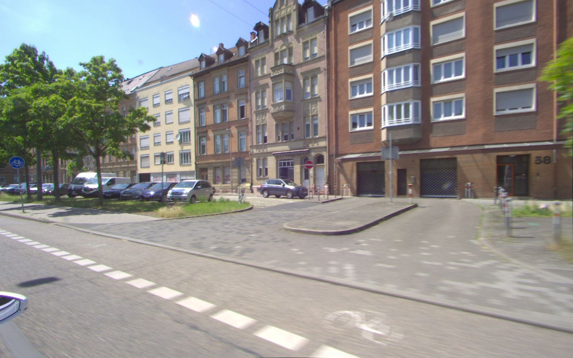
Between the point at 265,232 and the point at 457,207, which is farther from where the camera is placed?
the point at 457,207

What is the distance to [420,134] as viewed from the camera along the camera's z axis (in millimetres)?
21929

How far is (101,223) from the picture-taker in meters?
11.5

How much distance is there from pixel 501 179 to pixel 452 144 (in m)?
6.39

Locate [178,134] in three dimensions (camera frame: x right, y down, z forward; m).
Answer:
(-14.97, -6.60, 40.33)

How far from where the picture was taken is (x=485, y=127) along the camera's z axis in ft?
64.3

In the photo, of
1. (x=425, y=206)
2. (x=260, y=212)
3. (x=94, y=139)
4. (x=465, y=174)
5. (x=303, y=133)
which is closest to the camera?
(x=260, y=212)

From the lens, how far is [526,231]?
7.93 m

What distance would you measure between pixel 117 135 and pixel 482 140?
22.9m

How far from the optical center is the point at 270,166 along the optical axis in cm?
3120

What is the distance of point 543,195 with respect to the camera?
18311 millimetres

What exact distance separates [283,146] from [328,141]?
5354 mm

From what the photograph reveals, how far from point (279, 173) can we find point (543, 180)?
21254 millimetres

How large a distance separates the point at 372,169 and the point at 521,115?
33.8 ft

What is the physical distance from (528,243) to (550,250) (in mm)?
651

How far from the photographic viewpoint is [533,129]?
1841 cm

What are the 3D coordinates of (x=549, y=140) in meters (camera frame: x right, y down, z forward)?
(16.19, -2.63, 18.06)

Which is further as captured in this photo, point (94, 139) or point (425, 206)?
point (94, 139)

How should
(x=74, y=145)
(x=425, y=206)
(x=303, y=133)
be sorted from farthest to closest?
(x=303, y=133) → (x=74, y=145) → (x=425, y=206)

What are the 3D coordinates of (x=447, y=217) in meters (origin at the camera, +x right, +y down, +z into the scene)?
(6.40, 1.27, 11.65)

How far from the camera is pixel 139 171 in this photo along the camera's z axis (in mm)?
45707

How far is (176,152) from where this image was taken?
40608 millimetres

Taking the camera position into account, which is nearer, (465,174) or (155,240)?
(155,240)
